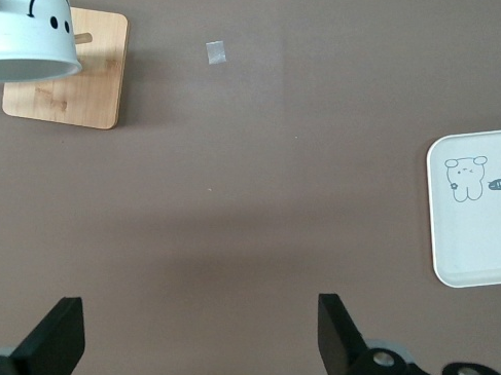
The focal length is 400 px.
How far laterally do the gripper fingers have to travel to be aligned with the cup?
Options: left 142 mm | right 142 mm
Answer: left 142 mm
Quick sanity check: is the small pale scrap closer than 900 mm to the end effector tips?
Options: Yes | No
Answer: Yes
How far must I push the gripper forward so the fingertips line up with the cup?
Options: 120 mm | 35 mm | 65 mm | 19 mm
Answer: 120 mm
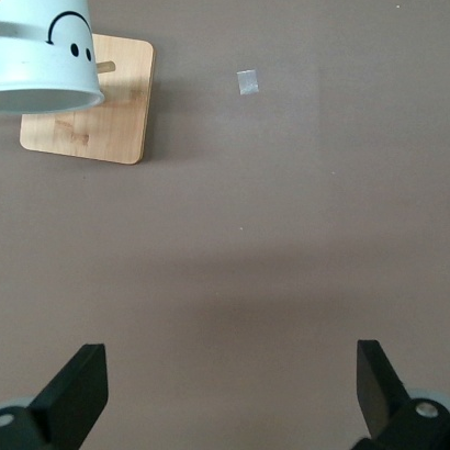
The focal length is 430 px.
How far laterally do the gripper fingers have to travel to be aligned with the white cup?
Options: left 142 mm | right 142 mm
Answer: left 142 mm
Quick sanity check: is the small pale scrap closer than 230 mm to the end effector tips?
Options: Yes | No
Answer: No
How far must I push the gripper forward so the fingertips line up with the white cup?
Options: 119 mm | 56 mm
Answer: 119 mm
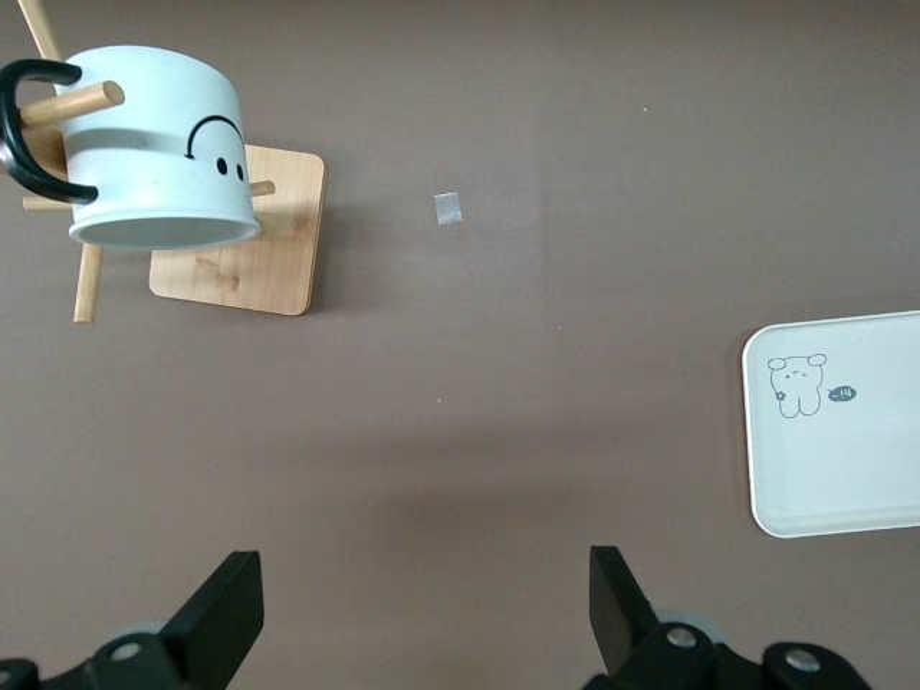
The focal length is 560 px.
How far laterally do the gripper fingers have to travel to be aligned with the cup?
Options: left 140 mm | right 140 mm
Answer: left 140 mm
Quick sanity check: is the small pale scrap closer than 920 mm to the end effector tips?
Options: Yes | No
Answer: Yes
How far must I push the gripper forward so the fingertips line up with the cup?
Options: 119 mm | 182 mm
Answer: 119 mm
